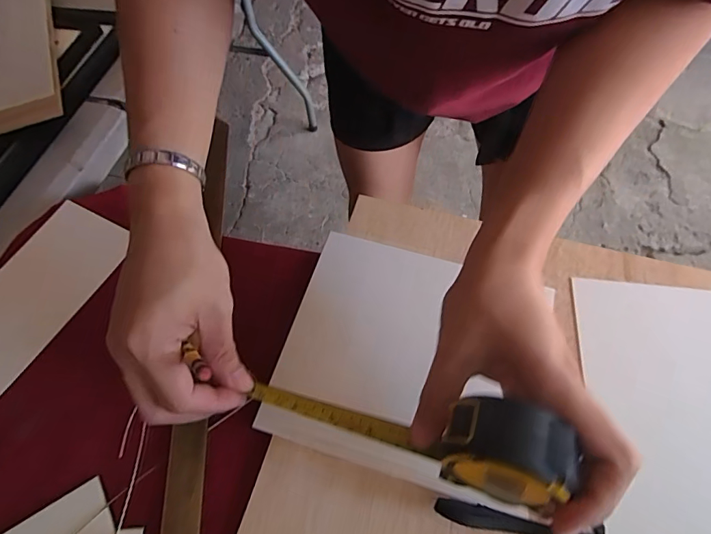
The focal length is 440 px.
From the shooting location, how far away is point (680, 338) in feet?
1.30

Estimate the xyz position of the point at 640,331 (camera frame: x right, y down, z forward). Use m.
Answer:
(0.271, 0.061, 0.421)

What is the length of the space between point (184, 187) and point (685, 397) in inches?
17.14

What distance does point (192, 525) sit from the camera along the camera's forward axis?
288mm

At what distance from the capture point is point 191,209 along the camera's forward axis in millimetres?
285

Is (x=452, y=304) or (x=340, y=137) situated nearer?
(x=452, y=304)

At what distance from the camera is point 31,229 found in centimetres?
40.7

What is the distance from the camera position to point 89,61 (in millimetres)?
557

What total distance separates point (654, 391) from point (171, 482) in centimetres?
40.7

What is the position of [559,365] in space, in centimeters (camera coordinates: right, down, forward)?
(10.3, 5.0, 22.4)

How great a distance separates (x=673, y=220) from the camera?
51.29 inches

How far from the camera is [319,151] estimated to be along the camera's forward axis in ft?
4.83

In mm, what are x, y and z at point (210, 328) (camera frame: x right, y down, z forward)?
(-91, 39, 278)

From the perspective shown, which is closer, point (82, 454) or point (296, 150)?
point (82, 454)

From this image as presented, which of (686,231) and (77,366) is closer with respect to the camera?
(77,366)

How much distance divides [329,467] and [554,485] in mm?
154

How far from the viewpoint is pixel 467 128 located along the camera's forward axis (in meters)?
1.49

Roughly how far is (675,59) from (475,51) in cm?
12.9

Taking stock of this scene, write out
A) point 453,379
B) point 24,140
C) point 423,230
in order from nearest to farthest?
point 453,379, point 423,230, point 24,140

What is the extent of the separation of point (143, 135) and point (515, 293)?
0.25m

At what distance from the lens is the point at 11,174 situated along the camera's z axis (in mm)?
472

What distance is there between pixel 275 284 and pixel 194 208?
3.95 inches

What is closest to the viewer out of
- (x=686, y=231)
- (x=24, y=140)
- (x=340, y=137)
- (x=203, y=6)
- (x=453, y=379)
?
(x=453, y=379)
